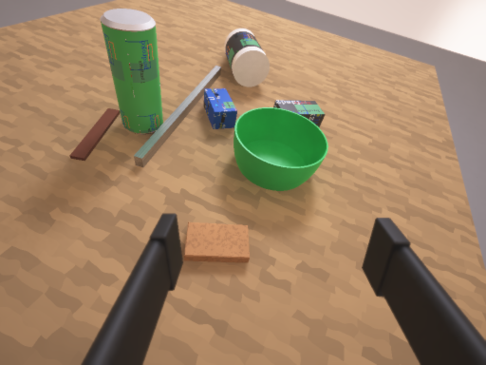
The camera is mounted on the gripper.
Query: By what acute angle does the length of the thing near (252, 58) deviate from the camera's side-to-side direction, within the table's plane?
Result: ~78 degrees
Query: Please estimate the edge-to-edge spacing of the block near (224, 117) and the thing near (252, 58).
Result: ~7cm
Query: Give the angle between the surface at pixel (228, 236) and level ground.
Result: ~0 degrees
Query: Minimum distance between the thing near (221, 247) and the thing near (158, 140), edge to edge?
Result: ~10cm
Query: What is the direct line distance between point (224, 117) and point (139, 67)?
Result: ~13cm
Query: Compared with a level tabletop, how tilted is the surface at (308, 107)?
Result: ~0 degrees
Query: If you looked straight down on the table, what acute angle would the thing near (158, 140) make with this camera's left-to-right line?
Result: ~74 degrees
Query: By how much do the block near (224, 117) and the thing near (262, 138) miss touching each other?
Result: ~3cm
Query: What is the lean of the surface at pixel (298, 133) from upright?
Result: ~10 degrees
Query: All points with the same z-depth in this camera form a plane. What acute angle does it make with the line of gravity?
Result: ~47 degrees
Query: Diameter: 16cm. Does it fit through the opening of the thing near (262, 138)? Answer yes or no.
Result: no
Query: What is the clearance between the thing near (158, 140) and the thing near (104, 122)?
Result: ~6cm
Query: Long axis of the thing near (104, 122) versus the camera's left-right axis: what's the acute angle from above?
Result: ~85 degrees
